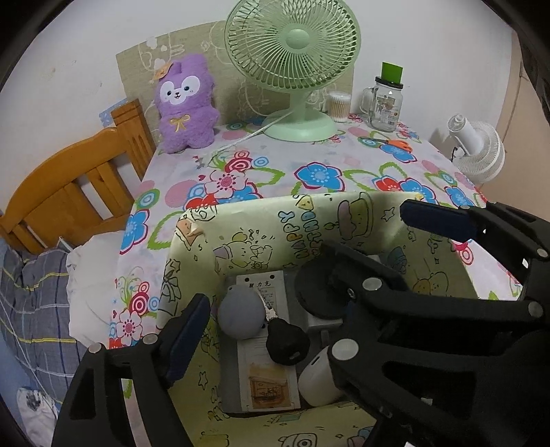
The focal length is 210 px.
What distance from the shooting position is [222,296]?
182mm

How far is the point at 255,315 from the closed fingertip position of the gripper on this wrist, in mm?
37

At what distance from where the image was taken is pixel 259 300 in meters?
0.163

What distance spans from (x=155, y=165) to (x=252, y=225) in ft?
1.186

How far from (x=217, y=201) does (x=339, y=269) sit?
0.243m

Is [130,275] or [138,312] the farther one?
[130,275]

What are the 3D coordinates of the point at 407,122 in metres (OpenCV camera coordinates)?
(0.472, -0.429, 0.571)

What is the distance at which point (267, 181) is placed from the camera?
1.025 ft

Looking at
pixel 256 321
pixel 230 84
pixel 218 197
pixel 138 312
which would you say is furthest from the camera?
pixel 230 84

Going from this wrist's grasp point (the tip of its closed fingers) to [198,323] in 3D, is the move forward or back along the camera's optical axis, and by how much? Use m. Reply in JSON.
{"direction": "back", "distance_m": 0.038}

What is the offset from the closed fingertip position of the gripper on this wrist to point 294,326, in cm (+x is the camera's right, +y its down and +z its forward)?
(1.4, 3.1, 2.0)

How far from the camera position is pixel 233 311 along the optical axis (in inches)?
6.08

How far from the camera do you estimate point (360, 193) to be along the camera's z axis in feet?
0.475

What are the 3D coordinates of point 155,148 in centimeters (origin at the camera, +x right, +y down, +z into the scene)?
(-31.3, -23.6, 44.1)

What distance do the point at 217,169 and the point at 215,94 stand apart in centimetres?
24.3

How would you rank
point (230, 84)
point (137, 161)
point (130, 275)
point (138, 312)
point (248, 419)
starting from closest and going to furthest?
1. point (248, 419)
2. point (138, 312)
3. point (130, 275)
4. point (230, 84)
5. point (137, 161)

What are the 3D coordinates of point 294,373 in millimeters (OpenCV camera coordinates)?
(13, 97, 132)

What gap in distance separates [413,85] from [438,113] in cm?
20.9

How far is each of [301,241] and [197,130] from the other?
13.88 inches

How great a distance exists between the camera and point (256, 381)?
13.0 cm

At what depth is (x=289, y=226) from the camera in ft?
0.506

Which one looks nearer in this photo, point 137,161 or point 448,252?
point 448,252

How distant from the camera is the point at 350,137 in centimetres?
40.6

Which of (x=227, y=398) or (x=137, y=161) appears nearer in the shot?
(x=227, y=398)

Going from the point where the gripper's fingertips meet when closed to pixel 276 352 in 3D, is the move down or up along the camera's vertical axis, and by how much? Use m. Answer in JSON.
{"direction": "down", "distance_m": 0.045}

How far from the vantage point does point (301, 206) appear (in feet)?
0.476

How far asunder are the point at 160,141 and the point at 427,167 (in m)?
0.634
